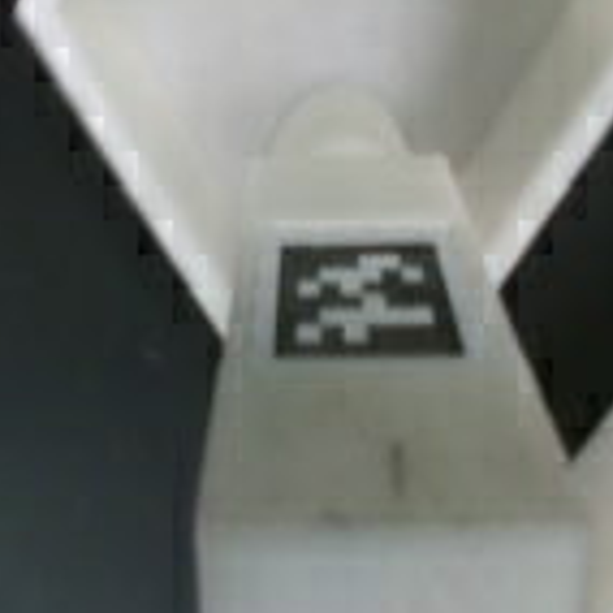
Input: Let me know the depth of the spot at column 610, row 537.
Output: 12.9 cm
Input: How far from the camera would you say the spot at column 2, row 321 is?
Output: 14.4 cm
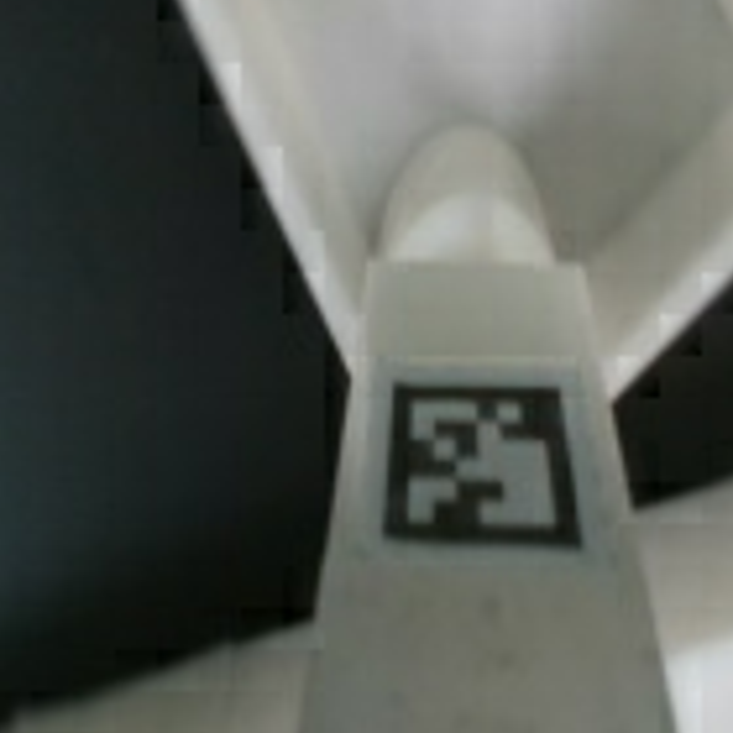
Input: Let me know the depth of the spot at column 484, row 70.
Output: 14.9 cm
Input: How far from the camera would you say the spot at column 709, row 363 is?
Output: 16.1 cm
